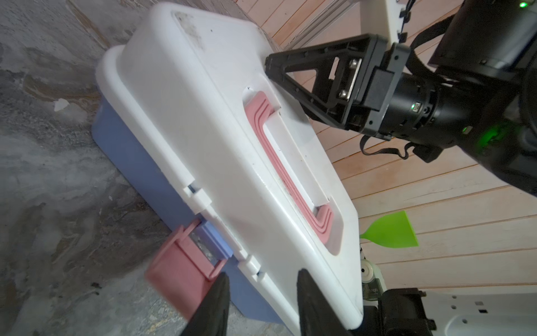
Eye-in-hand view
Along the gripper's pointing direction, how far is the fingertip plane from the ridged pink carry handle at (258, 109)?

8.5 cm.

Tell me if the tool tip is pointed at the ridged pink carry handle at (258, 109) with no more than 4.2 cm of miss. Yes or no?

No.

